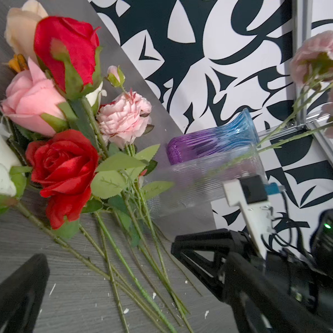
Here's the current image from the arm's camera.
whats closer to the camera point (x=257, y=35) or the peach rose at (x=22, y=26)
the peach rose at (x=22, y=26)
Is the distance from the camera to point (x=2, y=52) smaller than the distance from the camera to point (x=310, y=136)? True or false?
true
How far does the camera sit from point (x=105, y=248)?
23.4 centimeters
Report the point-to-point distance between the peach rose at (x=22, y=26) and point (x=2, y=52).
6.3 centimeters
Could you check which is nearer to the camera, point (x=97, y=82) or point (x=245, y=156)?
point (x=97, y=82)
